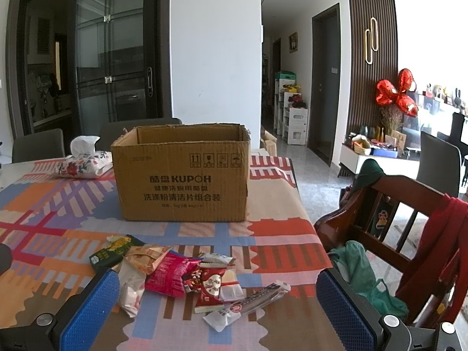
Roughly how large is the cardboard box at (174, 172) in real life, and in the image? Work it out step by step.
Real size ≈ 22.8 cm
Edges: (114, 172), (248, 172)
Apparent size = 248 - 114 = 134 px
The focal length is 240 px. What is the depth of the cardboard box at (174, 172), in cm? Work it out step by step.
Depth = focal length * real size / apparent size = 240 * 22.8 / 134 = 40.8 cm
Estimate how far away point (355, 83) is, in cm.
203.5
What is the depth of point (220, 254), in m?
0.358
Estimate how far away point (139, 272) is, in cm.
25.5
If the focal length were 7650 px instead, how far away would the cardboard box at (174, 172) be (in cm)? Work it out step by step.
Depth = focal length * real size / apparent size = 7650 * 22.8 / 134 = 1301.6 cm
